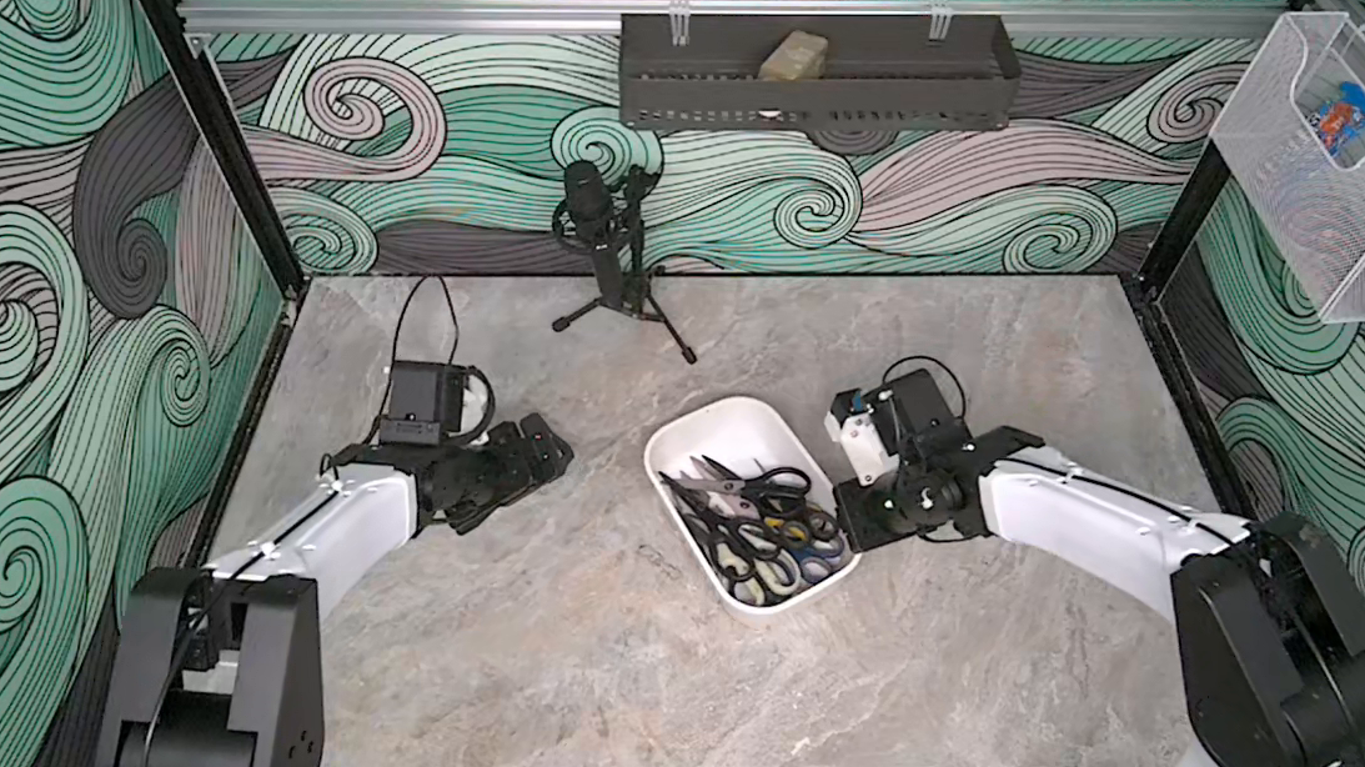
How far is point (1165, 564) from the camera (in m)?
0.512
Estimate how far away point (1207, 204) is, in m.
1.155
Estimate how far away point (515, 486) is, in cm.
83.4
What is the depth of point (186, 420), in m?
1.036
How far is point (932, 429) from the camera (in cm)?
74.6
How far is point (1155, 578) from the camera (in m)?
0.523
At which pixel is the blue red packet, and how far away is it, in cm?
(1349, 109), 84.8 cm
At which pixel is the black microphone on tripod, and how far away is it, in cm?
(602, 209), 98.2 cm
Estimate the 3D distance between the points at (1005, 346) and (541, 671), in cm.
69.5
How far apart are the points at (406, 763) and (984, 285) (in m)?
0.888
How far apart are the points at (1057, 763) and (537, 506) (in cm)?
57.6
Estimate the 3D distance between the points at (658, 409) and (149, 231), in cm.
58.7
